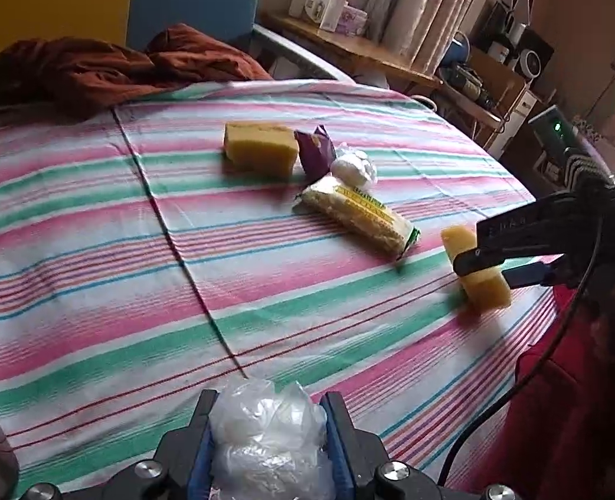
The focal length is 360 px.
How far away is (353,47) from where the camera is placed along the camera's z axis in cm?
104.4

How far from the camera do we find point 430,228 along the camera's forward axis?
0.383 metres

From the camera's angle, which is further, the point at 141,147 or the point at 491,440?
the point at 141,147

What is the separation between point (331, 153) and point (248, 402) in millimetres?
305

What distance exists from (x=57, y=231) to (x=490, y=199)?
0.584 m

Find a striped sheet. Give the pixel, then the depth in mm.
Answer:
(94, 259), 199 mm

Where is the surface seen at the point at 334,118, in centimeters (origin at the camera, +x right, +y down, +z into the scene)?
(4.4, -19.6, 51.7)

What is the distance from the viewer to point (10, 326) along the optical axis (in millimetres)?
148

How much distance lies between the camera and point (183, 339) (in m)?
0.183

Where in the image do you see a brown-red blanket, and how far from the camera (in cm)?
(94,70), 31.1 cm

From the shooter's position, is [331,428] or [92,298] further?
[92,298]

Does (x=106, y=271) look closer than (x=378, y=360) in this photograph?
Yes

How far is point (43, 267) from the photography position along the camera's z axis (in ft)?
0.594

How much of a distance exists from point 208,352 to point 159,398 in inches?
1.50

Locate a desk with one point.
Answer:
(389, 58)

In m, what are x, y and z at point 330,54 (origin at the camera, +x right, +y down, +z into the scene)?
(0.084, -0.601, 0.995)

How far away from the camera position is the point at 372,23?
1.449 meters

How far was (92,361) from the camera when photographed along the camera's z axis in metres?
0.154

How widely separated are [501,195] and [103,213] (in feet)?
2.022

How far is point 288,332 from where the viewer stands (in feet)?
0.696
